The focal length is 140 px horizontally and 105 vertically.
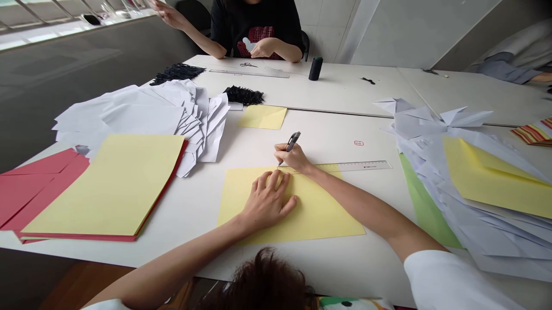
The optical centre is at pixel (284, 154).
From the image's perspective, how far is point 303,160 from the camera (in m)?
0.315

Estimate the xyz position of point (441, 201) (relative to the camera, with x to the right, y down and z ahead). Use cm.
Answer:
(36.2, 14.3, 31.4)

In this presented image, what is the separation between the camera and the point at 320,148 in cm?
40.8

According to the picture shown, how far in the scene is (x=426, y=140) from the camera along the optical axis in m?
0.436

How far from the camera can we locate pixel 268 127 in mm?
455

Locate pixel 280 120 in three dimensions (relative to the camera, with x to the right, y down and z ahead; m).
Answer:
(-0.015, -0.161, 0.479)

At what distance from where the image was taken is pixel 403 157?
39.7 cm

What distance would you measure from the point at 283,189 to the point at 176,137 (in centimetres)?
36.3

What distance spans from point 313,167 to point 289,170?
0.072 meters

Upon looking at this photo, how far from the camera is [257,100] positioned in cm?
52.4

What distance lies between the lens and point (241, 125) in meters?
0.453

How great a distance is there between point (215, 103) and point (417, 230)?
2.020 feet

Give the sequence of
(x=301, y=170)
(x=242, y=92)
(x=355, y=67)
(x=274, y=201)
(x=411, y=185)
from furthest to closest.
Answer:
(x=355, y=67)
(x=242, y=92)
(x=411, y=185)
(x=301, y=170)
(x=274, y=201)

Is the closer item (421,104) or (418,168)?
(418,168)

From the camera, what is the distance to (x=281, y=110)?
50.8 cm

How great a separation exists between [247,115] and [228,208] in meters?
0.390

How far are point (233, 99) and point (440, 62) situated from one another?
1100 mm

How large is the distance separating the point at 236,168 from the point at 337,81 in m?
0.715

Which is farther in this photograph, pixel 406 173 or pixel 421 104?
pixel 421 104

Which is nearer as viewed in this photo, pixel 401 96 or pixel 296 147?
pixel 296 147

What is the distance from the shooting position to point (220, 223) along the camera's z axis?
11.14 inches

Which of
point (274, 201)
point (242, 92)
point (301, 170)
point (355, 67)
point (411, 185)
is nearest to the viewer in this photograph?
point (274, 201)

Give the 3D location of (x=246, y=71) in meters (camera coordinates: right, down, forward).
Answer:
(-0.195, -0.571, 0.699)
